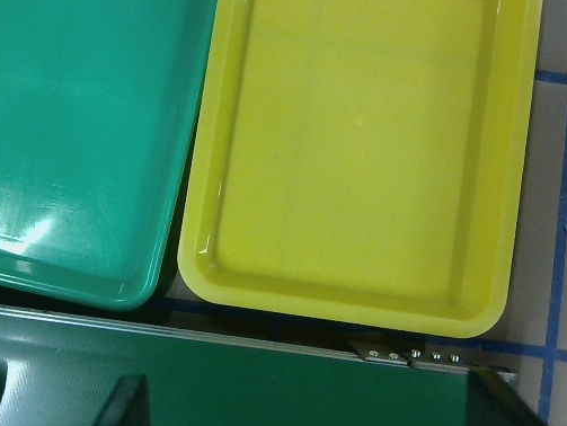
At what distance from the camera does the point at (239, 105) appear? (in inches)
17.3
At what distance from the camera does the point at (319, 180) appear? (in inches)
17.5
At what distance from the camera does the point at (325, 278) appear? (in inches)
17.4
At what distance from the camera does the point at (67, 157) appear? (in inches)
16.9
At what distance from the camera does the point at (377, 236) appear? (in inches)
17.6
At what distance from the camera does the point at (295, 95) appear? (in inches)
17.5
